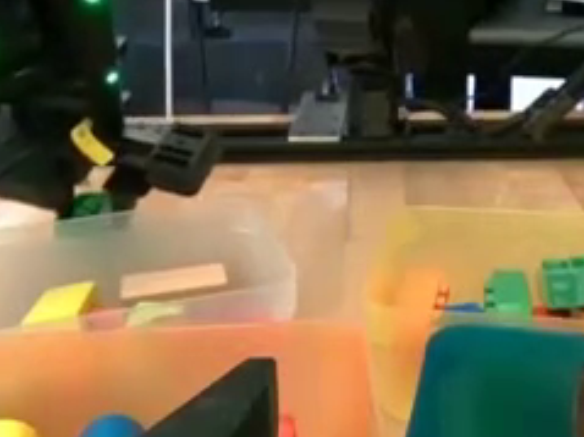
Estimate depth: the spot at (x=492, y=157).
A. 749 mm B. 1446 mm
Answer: A.
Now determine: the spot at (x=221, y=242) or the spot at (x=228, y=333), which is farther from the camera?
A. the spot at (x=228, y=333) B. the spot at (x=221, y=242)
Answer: B.
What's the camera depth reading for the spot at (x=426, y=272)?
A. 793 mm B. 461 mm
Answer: B.
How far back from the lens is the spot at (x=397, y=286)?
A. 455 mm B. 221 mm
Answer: A.
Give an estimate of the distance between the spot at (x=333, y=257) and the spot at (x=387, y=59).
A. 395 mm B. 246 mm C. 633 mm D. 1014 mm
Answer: B.
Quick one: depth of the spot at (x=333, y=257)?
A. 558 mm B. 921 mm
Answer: A.
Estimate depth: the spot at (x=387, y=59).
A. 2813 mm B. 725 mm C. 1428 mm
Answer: B.
